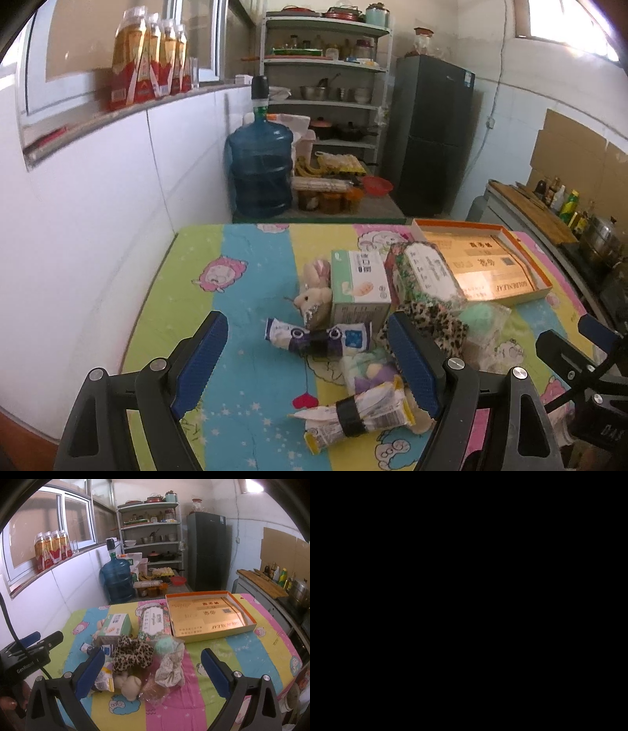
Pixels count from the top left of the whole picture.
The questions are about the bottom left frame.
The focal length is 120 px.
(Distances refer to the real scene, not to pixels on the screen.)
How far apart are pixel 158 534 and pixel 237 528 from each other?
1448mm

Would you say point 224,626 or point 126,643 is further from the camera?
point 224,626

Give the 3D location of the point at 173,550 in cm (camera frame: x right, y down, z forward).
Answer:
(38.9, -122.2, 203.0)

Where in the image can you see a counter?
(261, 581)

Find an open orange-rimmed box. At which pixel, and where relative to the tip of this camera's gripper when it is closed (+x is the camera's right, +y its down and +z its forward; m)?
(209, 615), offset (0.196, -0.035, 0.260)

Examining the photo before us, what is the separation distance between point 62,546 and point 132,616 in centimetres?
55.2

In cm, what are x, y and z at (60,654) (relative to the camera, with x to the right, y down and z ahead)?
(-34.2, 14.6, 31.7)

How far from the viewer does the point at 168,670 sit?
0.661ft

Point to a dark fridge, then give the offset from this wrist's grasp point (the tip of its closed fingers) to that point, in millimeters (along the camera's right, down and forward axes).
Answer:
(206, 551), offset (854, -1064, 1470)

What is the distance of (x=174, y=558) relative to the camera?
193.7cm

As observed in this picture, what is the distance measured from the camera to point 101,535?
140.7cm

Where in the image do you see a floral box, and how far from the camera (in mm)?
(154, 623), 311 mm

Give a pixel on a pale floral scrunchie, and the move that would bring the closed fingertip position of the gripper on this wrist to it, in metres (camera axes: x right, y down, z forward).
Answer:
(169, 669), offset (0.029, 0.066, 0.073)

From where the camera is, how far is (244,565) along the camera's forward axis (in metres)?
1.371

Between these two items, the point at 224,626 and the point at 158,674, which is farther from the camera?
the point at 224,626

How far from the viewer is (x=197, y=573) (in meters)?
1.846

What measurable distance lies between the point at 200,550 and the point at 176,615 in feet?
5.570

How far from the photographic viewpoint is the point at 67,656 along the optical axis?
1.019 feet

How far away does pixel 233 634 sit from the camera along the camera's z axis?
12.08 inches

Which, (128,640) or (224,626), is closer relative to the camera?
(128,640)

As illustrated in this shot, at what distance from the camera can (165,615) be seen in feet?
1.121

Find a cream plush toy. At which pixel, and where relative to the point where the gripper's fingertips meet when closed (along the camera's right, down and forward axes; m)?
(128,686), offset (-0.052, 0.112, 0.080)

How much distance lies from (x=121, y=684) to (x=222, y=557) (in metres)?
2.246
